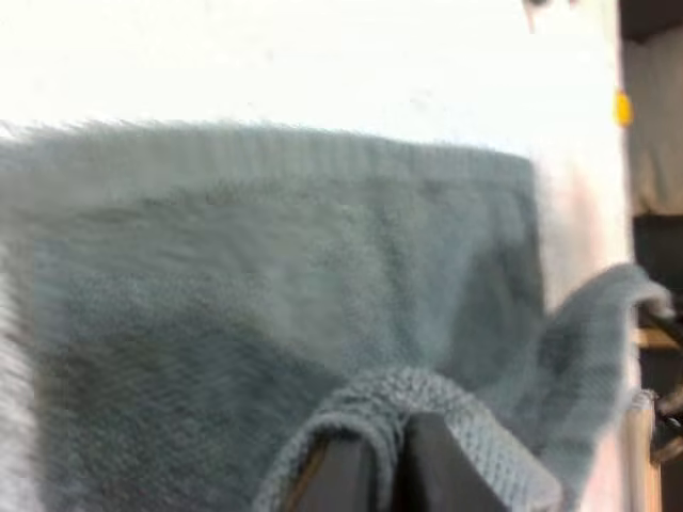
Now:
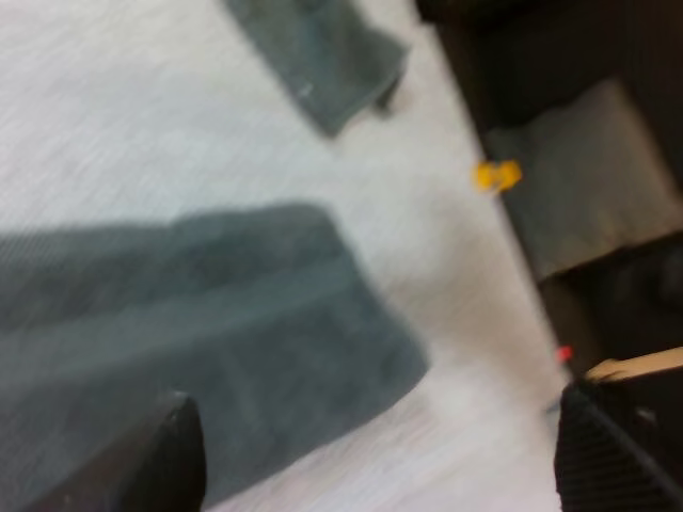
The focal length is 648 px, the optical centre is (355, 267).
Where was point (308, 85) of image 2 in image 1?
out of view
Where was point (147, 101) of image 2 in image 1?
out of view
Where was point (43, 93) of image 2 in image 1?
out of view
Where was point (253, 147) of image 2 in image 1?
out of view
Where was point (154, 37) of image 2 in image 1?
out of view
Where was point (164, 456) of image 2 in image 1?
on the gripper
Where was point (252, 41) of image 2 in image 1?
out of view
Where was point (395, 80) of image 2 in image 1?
out of view
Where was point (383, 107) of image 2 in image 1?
out of view
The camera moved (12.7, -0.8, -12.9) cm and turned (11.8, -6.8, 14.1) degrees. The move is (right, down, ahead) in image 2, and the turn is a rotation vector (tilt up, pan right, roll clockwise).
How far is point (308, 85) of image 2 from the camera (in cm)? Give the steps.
Match in image 1: out of view, so can't triangulate
Depth by eye: about 49.5 cm
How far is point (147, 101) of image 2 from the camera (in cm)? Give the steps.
Match in image 1: out of view, so can't triangulate
Depth by eye: about 38.3 cm
